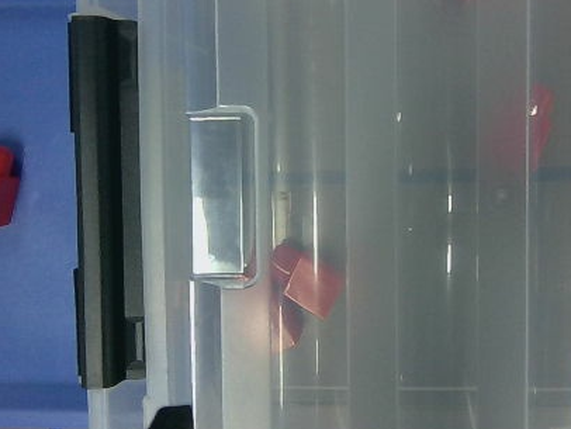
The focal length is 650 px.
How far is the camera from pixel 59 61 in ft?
1.57

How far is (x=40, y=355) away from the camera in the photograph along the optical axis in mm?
505

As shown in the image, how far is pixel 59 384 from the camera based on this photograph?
19.85 inches

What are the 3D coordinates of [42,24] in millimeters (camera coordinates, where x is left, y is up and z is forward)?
(174, 137, 479)

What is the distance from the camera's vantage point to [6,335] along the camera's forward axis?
1.662ft

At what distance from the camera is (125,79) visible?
0.30 m

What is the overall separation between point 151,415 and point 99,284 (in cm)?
6.4

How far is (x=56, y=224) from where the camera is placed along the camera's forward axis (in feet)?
1.61

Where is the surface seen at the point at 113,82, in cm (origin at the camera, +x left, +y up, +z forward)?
(7.8, 6.0, 30.2)

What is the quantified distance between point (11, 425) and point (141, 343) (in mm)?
243

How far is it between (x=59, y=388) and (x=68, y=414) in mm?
22

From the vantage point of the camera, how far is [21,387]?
1.663 feet

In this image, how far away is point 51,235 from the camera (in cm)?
49.4

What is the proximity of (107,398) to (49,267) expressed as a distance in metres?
0.21

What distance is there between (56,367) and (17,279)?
0.07 meters

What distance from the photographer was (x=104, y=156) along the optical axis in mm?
303

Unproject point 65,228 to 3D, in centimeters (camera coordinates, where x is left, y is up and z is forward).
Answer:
(16.0, -1.0, 49.2)
